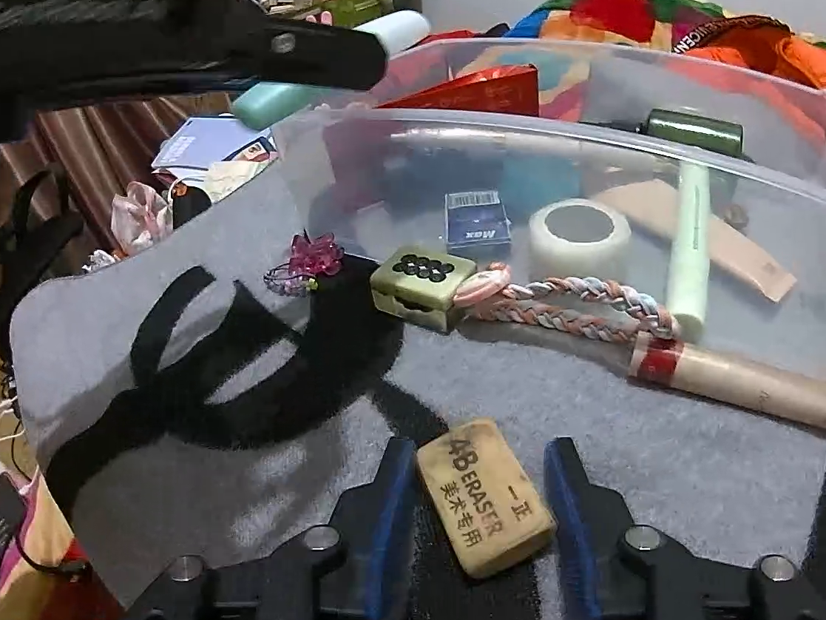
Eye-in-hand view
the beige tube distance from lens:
12.6 centimeters
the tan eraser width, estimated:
2.4 centimeters
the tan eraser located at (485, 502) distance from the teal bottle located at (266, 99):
12.3 centimeters
